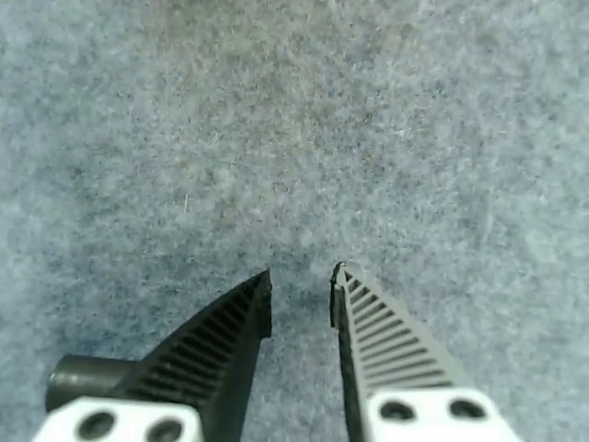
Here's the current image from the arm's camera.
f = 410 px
[INFO] camera depth of pixel (538, 234): 11.8 cm
[INFO] farther one between pixel (86, 130) and pixel (569, 321): pixel (86, 130)
[INFO] range to pixel (283, 92): 12.9 cm
